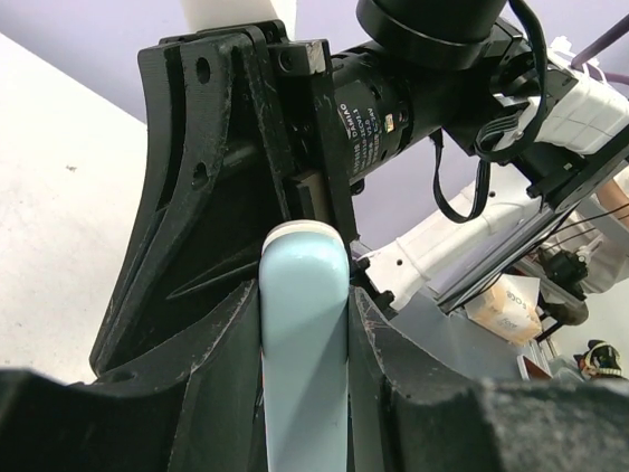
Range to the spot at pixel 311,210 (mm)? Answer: Around 154 millimeters.
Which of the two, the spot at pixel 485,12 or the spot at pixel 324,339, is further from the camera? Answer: The spot at pixel 485,12.
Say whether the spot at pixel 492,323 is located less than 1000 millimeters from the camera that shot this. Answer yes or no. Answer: Yes.
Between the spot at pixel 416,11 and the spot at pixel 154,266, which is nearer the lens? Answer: The spot at pixel 154,266.
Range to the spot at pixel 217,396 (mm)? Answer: Around 80 millimeters.
